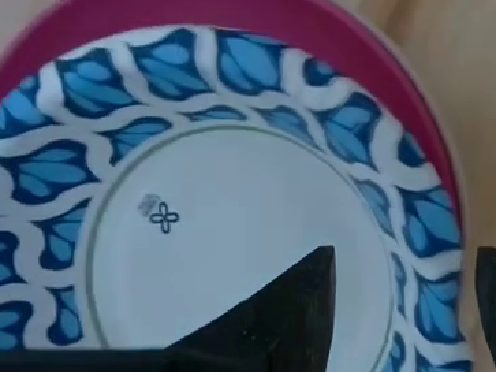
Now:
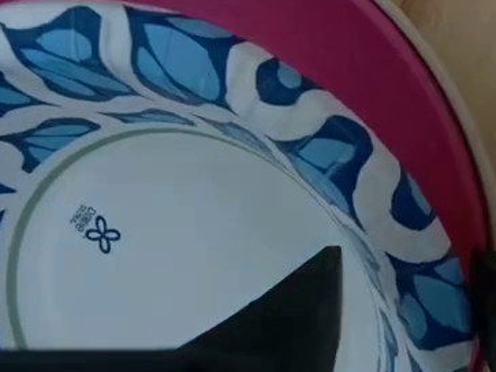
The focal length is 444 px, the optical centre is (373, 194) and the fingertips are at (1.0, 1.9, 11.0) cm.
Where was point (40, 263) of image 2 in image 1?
[113, 243]
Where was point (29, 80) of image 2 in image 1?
[138, 83]
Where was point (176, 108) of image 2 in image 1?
[238, 102]
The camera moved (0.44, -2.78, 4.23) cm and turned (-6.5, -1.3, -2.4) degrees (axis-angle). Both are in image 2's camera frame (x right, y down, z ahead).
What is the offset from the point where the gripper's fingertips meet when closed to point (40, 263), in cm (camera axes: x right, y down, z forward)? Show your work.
Same point in image 1: (113, 243)
Lens distortion: small
With the camera's turn undone = (113, 243) rotated by (6.5, 1.3, 2.4) degrees = (127, 182)
Shift in x = 127 - 40 = 87 px
Pixels from centre = 127 - 373 = -246 px
Depth = (focal length * move right - pixels from centre * move ahead) / shift = (444 * 0.44 - (-246) * 4.23) / 87 = (195.36 - (-1040.58)) / 87 = 1235.94 / 87 = 14.2 cm
Right of the camera ~ -10.8 cm
Down from the camera ~ 2.2 cm
From the fingertips = (right, down, depth) - fingertips = (-10.8, 2.2, 14.2) - (1.0, 1.9, 11.0) = (-11.8, 0.3, 3.2) cm
Is that point where the fingertips would close? no
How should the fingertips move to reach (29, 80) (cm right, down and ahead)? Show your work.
Same point in image 1: (138, 83)
Lens distortion: small
With the camera's turn undone = (138, 83) rotated by (6.5, 1.3, 2.4) degrees = (148, 19)
Shift in x = 148 - 29 = 119 px
Pixels from centre = 148 - 373 = -225 px
Depth = (focal length * move right - pixels from centre * move ahead) / shift = (444 * 0.44 - (-225) * 4.23) / 119 = (195.36 - (-951.75)) / 119 = 1147.11 / 119 = 9.6 cm
Right of the camera = (x - centre x) * depth / focal length = (29 - 373) * 9.6 / 444 = -7.4 cm
Down from the camera = (y - centre y) * depth / focal length = (80 - 194) * 9.6 / 444 = -2.5 cm
From the fingertips = (right, down, depth) - fingertips = (-7.4, -2.5, 9.6) - (1.0, 1.9, 11.0) = (-8.4, -4.4, -1.4) cm
Is that point where the fingertips would close? no
